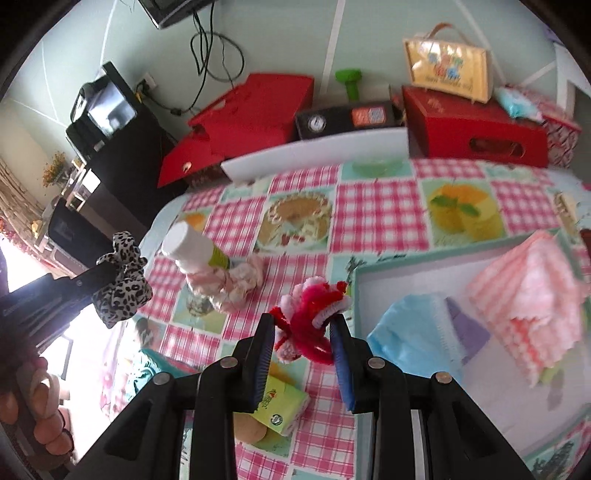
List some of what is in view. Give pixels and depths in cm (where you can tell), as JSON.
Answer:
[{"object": "blue face mask", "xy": [414, 340], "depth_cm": 14.8}, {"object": "white board", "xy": [318, 151], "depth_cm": 40.0}, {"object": "teal-rimmed tray", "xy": [425, 255], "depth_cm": 20.4}, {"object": "teal towel", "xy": [153, 371]}, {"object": "pale pink scrunchie", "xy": [236, 284], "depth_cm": 27.9}, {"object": "pink checked cloth", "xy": [532, 292]}]

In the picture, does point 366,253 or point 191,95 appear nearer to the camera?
point 366,253

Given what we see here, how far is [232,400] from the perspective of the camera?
0.206 ft

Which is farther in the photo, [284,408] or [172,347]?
[172,347]

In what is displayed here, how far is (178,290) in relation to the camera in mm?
346

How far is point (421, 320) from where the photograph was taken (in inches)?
6.28

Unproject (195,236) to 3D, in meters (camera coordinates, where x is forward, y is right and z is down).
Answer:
(0.259, -0.128, -0.029)

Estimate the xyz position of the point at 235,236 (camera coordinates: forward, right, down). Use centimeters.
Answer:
(36.6, -10.7, -4.0)

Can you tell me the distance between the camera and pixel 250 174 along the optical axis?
48.5 centimetres

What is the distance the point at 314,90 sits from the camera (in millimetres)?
534

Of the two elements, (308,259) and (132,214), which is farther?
(132,214)

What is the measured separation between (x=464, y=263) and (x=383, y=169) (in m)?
0.197

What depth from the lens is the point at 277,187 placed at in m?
0.387

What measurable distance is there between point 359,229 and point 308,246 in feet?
0.231

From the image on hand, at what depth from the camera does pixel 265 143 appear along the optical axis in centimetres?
42.1

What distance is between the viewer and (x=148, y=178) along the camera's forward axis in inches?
24.11

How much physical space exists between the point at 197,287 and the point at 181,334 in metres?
0.108

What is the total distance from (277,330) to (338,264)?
0.166m
